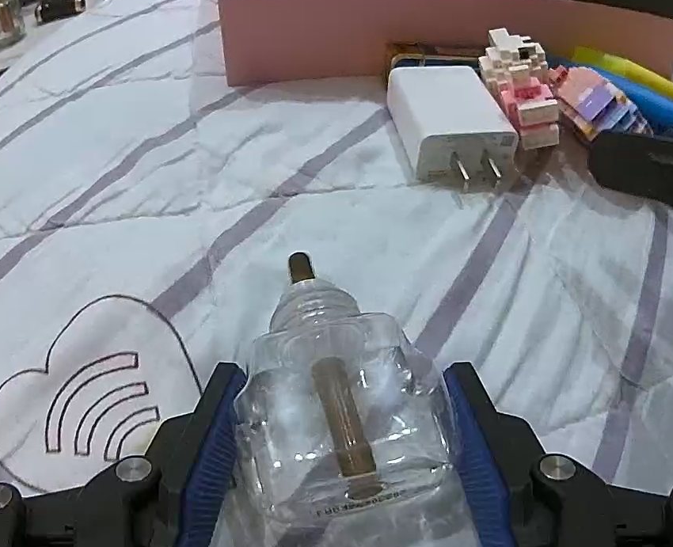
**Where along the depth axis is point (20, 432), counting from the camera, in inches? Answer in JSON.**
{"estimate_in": 4.2}

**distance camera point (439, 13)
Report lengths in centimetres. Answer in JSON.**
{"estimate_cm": 20.2}

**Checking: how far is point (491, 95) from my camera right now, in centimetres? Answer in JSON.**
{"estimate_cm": 18.1}

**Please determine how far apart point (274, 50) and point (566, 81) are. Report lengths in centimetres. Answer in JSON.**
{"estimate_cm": 12.8}

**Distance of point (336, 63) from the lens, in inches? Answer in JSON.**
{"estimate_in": 8.5}

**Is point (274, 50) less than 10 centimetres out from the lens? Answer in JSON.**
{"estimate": false}

